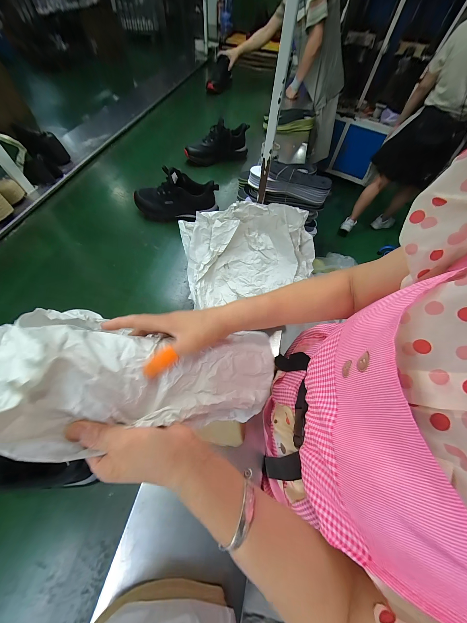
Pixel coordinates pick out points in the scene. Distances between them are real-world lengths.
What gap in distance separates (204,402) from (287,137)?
4.908 ft

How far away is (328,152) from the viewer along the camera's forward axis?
1729mm

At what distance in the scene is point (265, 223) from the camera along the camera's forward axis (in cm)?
64.9

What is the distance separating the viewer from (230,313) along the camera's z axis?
10.81 inches

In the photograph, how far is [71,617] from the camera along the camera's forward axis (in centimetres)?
35.4

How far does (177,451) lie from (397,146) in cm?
197.3

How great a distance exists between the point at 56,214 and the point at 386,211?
7.009 feet

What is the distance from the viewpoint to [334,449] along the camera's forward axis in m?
0.187

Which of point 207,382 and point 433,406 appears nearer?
point 433,406

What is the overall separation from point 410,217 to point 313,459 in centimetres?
25.7

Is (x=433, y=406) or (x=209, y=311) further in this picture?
(x=209, y=311)

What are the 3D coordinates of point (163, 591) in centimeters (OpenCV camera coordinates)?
(-11.0, 44.2, 33.9)

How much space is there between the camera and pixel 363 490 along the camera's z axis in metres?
0.152

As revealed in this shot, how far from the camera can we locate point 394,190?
4.929ft

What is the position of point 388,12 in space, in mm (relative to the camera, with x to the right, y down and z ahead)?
(944, -1821, 1305)

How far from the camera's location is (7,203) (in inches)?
30.20

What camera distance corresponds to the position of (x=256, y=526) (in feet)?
0.658

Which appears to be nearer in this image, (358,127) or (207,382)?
(207,382)

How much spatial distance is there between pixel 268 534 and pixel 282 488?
6.53 inches

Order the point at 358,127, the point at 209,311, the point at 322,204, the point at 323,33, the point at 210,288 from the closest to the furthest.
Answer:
the point at 209,311 < the point at 210,288 < the point at 322,204 < the point at 323,33 < the point at 358,127

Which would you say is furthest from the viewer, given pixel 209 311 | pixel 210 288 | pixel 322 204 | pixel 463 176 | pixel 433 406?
pixel 322 204

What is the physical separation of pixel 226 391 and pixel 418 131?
1876 mm

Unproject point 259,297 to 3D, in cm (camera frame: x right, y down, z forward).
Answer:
(3.6, -2.0, 29.4)
